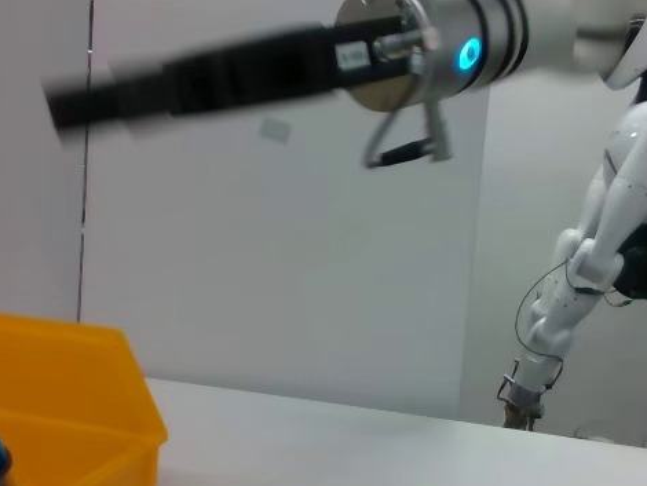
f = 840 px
- What's the range from the camera to the trash can at column 54, row 402? [cm] Use a full sentence.
- The distance from the camera to the trash can at column 54, row 402 is 51.2 cm.
- Estimate, in the real 3D scene, the distance from the point at column 98, row 427 to the point at column 359, row 222. [cm] Use a full sentence.
- Between the point at column 98, row 427 and the point at column 359, row 222, the distance is 37.7 cm.
- Quick one: depth of the point at column 98, row 427? [cm] Use a full sentence.
- The point at column 98, row 427 sits 50.5 cm from the camera.
